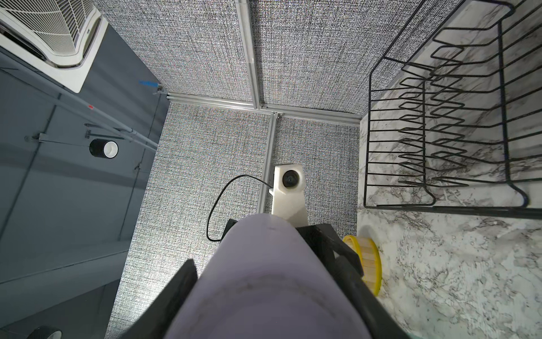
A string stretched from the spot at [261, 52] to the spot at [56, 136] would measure 105.4 inches.
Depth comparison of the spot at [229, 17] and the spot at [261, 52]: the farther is the spot at [261, 52].
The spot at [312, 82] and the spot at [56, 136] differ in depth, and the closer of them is the spot at [312, 82].
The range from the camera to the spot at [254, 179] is 34.3 inches.
